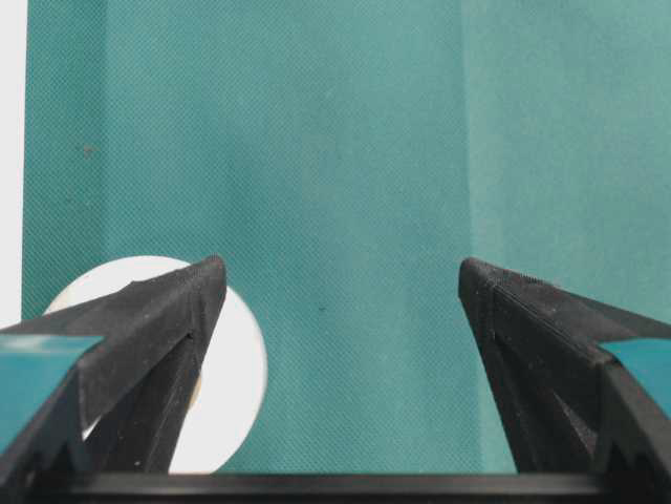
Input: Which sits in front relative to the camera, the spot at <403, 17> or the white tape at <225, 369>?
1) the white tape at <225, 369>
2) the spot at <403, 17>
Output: 1
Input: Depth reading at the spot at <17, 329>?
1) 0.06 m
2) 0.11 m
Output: 2
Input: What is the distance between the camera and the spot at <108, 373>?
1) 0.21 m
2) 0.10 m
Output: 2
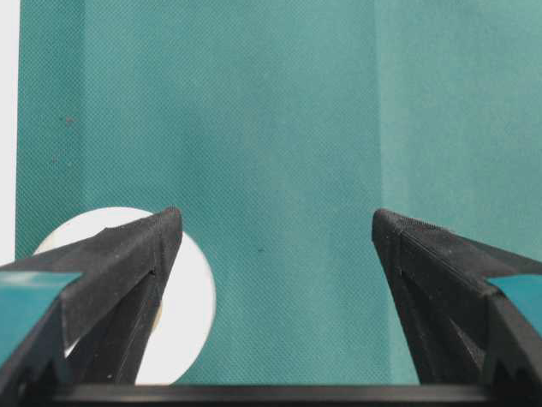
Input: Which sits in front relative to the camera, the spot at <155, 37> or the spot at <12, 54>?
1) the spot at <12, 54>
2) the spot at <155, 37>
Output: 1
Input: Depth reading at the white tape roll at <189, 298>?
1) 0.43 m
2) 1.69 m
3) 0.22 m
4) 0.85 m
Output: 3
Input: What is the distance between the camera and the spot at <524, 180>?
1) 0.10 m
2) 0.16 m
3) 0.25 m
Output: 3
